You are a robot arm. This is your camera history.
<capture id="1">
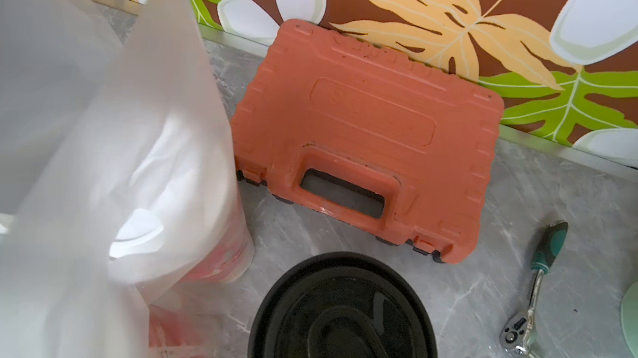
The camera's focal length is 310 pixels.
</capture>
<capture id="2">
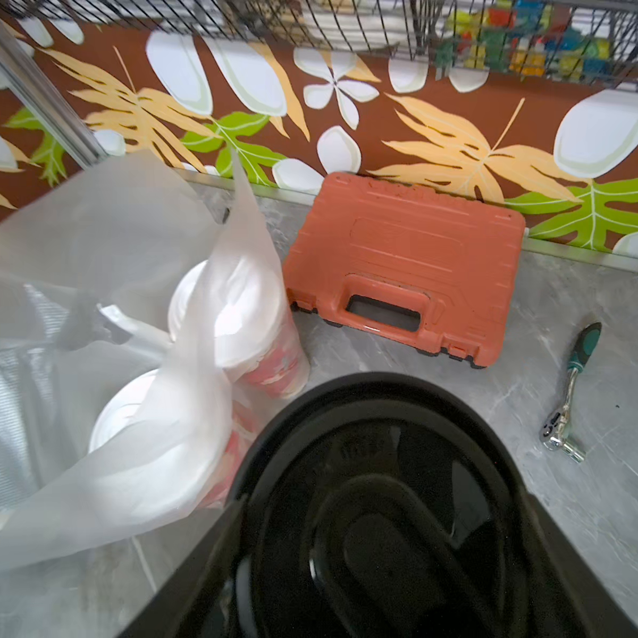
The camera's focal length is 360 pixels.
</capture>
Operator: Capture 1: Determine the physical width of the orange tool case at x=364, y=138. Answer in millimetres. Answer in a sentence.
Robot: The real width of the orange tool case at x=364, y=138 is roughly 260 mm.
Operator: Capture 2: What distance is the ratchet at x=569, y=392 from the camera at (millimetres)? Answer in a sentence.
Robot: From where the picture was taken, the ratchet at x=569, y=392 is about 383 mm away.
